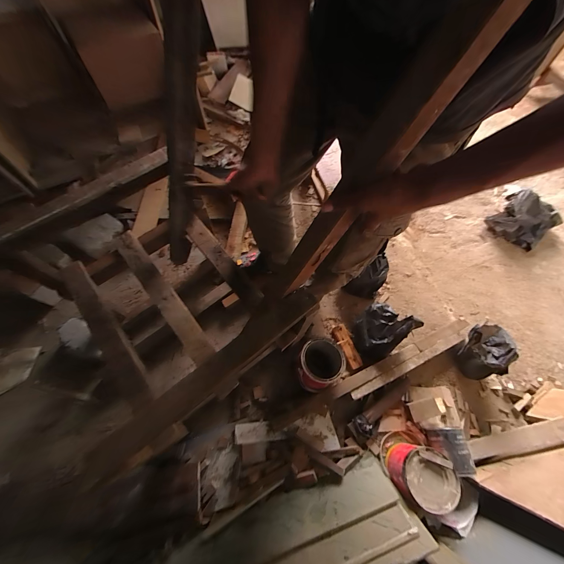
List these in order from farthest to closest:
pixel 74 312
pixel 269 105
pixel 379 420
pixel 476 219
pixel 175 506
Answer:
1. pixel 476 219
2. pixel 74 312
3. pixel 379 420
4. pixel 175 506
5. pixel 269 105

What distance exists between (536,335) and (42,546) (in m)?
1.92

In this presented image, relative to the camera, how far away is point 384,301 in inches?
43.54

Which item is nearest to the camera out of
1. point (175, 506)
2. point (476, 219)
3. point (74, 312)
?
point (175, 506)

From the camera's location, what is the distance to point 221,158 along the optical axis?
1.43m

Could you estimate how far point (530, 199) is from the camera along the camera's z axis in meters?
1.19

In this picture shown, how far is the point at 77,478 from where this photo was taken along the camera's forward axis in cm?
83.2

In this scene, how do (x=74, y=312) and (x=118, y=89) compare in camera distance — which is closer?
(x=74, y=312)

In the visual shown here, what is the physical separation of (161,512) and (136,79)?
1.95m

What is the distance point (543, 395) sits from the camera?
975 millimetres

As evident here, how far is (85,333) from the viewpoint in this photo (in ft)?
3.19

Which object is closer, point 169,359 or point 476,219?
point 169,359

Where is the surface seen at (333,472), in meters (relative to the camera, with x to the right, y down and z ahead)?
(0.167, 0.619, 0.824)

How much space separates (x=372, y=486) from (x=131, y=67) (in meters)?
2.19

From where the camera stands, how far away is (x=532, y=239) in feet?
4.04

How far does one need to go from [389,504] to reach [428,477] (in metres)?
0.14

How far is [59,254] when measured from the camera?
1.05 metres

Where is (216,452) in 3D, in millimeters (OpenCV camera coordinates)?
(-221, 578, 855)

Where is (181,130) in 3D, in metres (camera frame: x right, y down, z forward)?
(-0.227, -0.343, 0.572)

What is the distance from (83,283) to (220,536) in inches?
32.80

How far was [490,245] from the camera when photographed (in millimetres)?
1282

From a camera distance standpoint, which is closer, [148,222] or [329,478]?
[329,478]

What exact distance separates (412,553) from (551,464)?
539 millimetres
